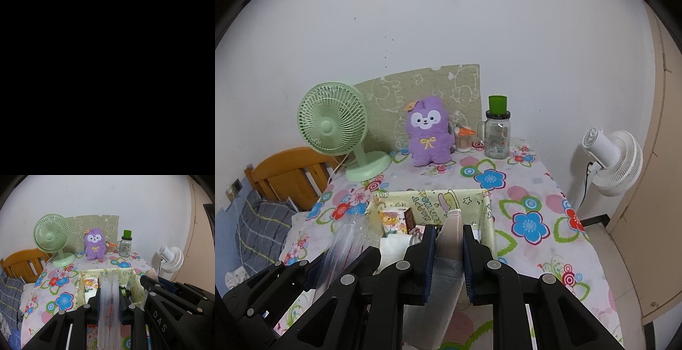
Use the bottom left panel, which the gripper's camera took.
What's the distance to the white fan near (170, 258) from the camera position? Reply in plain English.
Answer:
In this image, the depth of the white fan near (170, 258) is roughly 617 mm.
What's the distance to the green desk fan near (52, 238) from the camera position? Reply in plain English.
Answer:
In this image, the depth of the green desk fan near (52, 238) is roughly 314 mm.
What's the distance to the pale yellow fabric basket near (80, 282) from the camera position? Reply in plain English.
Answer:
In this image, the depth of the pale yellow fabric basket near (80, 282) is roughly 249 mm.
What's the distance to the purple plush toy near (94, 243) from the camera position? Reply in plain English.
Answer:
In this image, the depth of the purple plush toy near (94, 243) is roughly 500 mm.
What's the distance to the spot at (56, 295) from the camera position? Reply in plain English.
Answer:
In this image, the depth of the spot at (56, 295) is roughly 291 mm.
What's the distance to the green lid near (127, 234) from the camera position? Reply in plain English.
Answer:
In this image, the depth of the green lid near (127, 234) is roughly 485 mm.
